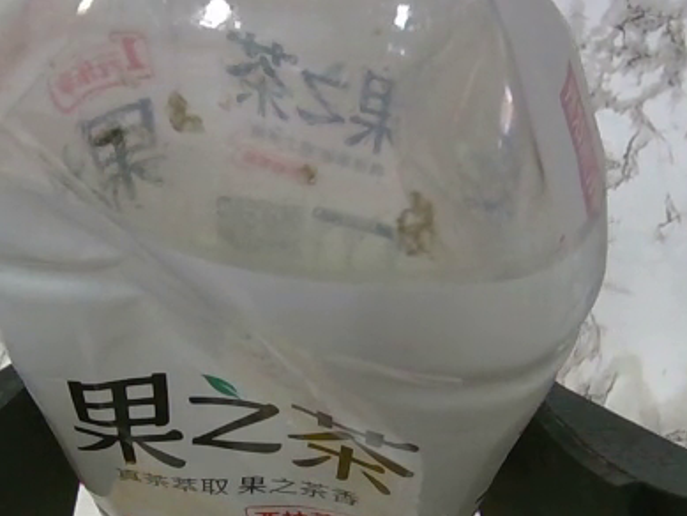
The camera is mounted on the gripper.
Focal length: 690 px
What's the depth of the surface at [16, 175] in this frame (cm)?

6.8 cm, roughly.

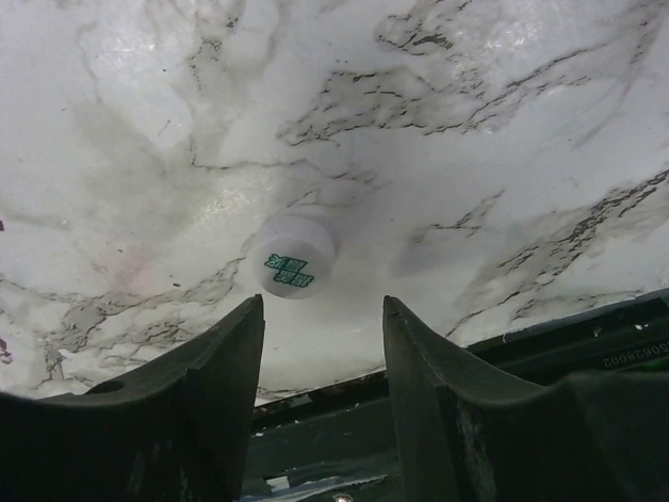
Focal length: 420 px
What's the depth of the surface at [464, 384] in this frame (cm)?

7.4 cm, roughly.

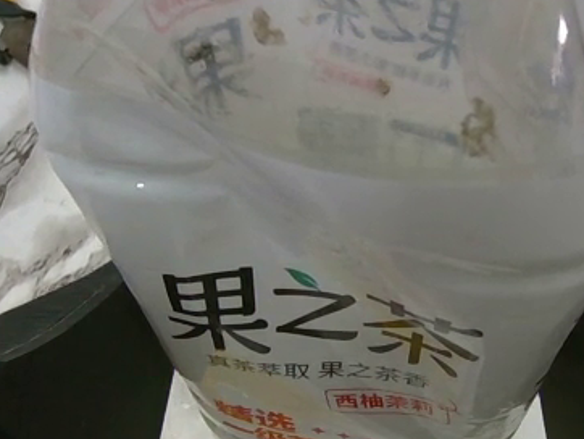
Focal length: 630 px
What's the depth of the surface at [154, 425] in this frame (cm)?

13.1 cm, roughly.

